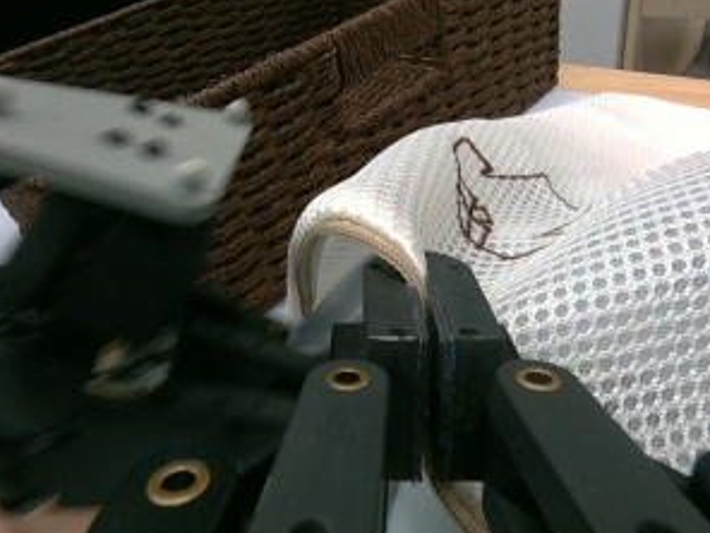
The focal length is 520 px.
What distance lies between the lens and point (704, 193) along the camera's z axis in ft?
0.451

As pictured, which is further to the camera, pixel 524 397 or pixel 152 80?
pixel 152 80

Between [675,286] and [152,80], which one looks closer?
[675,286]

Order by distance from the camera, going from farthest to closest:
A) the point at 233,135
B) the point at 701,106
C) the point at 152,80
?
the point at 152,80 → the point at 701,106 → the point at 233,135

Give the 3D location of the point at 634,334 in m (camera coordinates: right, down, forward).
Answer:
(0.070, 0.017, 0.129)

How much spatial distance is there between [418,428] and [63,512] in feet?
0.220

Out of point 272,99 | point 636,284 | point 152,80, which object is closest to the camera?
point 636,284

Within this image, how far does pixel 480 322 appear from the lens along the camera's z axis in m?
0.103

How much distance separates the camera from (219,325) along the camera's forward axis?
15.5 centimetres

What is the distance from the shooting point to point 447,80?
0.323 metres

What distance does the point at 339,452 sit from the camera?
0.235 ft

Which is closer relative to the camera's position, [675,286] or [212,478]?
[212,478]

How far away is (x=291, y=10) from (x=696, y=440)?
20.03 inches

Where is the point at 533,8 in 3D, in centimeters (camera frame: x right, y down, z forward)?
(12.6, -18.2, 36.0)

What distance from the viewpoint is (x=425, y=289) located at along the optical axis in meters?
0.121

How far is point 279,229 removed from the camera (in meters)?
0.275

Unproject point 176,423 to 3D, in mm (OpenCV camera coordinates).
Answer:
(-36, 31, 105)

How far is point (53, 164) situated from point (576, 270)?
0.394ft

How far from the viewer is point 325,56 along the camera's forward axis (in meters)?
0.253

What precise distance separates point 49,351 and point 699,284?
0.473 ft

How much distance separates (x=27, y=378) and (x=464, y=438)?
0.078 metres

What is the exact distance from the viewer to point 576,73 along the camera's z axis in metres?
0.440

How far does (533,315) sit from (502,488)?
0.057 m
